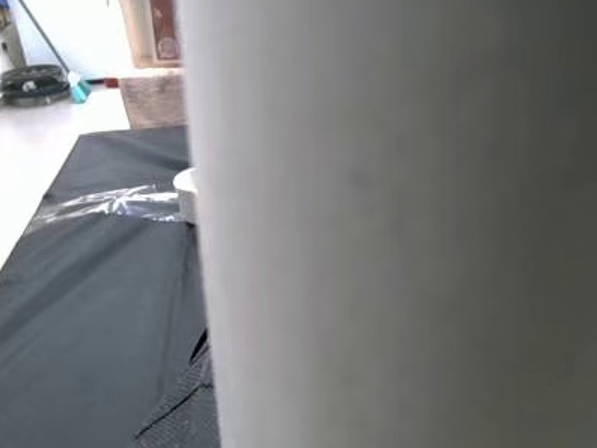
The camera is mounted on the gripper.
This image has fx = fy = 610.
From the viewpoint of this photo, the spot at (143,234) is 49.4 centimetres away.
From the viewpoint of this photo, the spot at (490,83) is 4.5 centimetres away.
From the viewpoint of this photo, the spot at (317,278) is 5.2 centimetres away.
